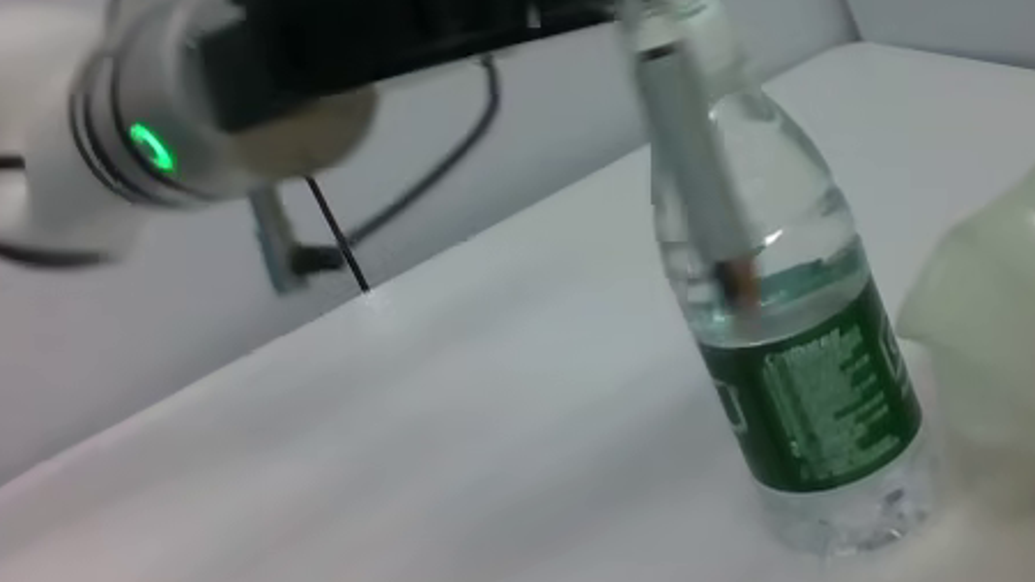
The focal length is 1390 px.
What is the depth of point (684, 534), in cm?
48.3
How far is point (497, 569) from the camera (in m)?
0.507
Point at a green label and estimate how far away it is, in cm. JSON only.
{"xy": [822, 406], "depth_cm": 41.6}
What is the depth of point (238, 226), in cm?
81.9
